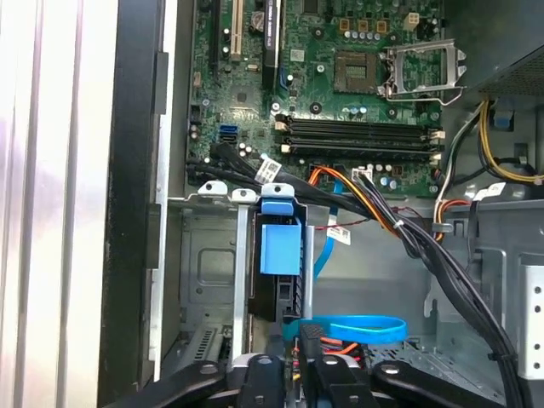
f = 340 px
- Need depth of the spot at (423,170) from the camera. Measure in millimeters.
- Approx. 330 millimeters
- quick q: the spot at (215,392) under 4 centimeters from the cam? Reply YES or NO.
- NO
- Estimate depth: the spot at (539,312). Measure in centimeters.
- Approx. 17.8 centimeters
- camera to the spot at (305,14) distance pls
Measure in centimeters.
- Approx. 33.2 centimeters
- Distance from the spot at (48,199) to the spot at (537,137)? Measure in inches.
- Approx. 19.5 inches
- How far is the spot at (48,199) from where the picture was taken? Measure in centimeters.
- Approx. 32.6 centimeters
